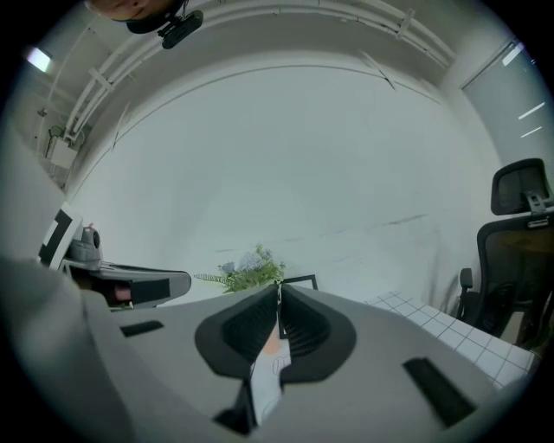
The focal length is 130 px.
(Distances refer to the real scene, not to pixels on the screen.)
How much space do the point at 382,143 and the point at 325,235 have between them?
1.900 feet

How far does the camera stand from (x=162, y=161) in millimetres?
564

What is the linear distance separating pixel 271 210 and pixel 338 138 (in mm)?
460

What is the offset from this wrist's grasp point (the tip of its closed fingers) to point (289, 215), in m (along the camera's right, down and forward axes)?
(0.050, -0.077, 0.399)

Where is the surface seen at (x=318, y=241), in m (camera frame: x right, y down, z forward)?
(0.153, 0.080, 0.491)

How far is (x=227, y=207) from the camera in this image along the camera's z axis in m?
0.521

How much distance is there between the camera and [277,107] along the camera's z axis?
549 mm

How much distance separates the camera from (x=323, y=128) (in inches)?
20.79

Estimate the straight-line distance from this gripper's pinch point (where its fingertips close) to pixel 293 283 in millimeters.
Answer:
404

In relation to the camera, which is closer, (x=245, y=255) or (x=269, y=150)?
(x=245, y=255)

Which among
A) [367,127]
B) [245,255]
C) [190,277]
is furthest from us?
[367,127]

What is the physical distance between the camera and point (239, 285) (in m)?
0.346

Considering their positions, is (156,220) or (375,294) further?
(156,220)

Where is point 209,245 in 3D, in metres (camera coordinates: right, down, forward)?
(-0.295, 0.102, 0.512)

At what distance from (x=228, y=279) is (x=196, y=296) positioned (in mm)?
328

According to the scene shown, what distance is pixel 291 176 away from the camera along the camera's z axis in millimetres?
518

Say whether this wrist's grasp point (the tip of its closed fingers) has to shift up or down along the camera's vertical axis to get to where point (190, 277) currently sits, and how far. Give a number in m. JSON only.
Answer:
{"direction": "down", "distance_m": 0.021}

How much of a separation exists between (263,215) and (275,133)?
1.258 ft

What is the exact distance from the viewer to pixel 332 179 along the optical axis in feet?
1.665

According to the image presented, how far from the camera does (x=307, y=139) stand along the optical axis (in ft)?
1.729

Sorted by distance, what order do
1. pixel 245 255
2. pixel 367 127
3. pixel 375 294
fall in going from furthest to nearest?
1. pixel 367 127
2. pixel 375 294
3. pixel 245 255

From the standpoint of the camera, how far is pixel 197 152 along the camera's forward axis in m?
0.552

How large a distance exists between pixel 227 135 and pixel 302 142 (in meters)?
0.366

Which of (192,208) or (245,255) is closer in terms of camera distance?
(245,255)

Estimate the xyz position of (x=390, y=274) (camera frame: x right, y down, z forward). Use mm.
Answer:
(508, 242, 459)

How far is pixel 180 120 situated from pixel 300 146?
0.778m

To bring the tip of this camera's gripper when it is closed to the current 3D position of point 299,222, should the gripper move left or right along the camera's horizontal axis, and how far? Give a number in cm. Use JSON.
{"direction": "right", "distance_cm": 8.6}
